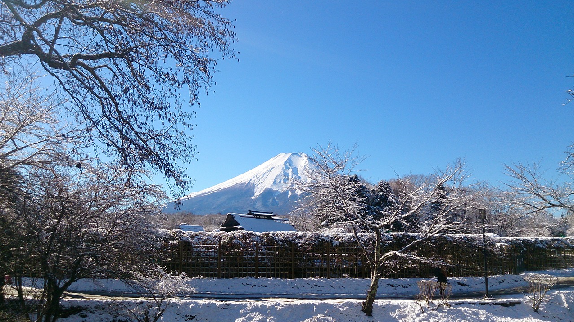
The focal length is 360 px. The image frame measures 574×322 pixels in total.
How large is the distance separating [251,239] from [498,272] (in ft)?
42.9

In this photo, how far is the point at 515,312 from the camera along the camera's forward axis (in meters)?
11.5

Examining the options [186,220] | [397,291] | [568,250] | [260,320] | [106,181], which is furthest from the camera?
[186,220]

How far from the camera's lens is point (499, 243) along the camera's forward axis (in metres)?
19.1

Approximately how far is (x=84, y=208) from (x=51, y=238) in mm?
733

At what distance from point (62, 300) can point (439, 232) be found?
10.9m

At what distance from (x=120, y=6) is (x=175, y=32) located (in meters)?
0.90

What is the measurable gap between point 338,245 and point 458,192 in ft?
20.8

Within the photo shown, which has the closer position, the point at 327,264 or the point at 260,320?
the point at 260,320

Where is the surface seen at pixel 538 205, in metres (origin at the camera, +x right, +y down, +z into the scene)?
(10.75, 1.90, 15.55)

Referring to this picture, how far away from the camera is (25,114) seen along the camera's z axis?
247 inches

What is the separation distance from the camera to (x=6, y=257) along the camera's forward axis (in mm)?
5642

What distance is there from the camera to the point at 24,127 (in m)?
6.21

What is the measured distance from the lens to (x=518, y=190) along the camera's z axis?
16148mm

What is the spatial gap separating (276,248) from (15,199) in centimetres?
1056

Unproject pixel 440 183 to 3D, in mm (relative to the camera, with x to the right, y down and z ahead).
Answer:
(4333, 629, 10246)

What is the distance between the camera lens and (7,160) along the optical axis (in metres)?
5.58

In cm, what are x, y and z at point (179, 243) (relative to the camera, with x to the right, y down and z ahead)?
(-421, 325, 1432)

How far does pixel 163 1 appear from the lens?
596 cm

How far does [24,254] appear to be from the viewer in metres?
5.94

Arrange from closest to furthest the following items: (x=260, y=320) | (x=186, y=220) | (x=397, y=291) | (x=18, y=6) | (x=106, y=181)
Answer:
(x=18, y=6), (x=106, y=181), (x=260, y=320), (x=397, y=291), (x=186, y=220)

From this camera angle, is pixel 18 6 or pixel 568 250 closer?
pixel 18 6

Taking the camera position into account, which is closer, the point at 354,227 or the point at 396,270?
the point at 354,227
